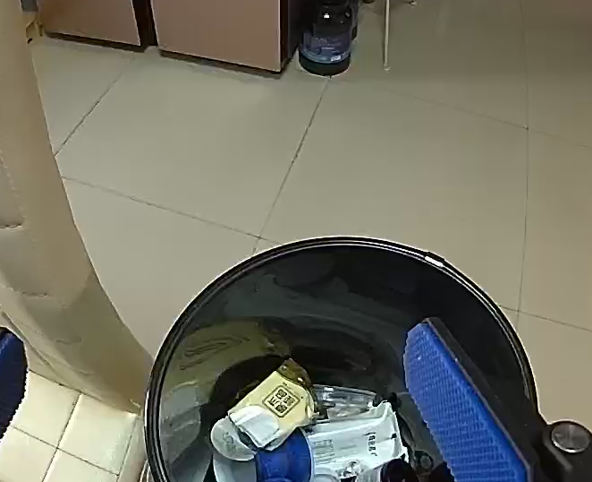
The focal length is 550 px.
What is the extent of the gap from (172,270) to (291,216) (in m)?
0.292

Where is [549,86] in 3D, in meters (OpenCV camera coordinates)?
(0.814, -0.457, 1.558)

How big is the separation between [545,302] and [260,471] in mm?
911

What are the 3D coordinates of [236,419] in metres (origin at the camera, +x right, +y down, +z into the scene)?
(-0.044, 0.143, 0.423)

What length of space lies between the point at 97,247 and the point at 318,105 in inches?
27.29

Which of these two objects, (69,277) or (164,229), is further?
(164,229)

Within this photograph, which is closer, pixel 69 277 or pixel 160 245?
pixel 69 277

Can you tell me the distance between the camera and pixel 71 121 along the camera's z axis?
4.526 feet

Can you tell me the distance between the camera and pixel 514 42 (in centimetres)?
168.8

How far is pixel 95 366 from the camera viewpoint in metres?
0.403

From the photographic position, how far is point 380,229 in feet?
4.018

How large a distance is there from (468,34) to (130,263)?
4.294ft

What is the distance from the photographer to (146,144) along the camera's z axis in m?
1.342

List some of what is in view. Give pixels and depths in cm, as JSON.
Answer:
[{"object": "blue cup", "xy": [283, 467], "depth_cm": 43.1}, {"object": "round black trash bin", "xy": [350, 288], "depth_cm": 38.1}]

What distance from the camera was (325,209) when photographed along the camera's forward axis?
1.249m

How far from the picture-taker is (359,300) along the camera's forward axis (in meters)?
0.393

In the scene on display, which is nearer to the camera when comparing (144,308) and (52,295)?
(52,295)

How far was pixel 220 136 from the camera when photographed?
1365mm
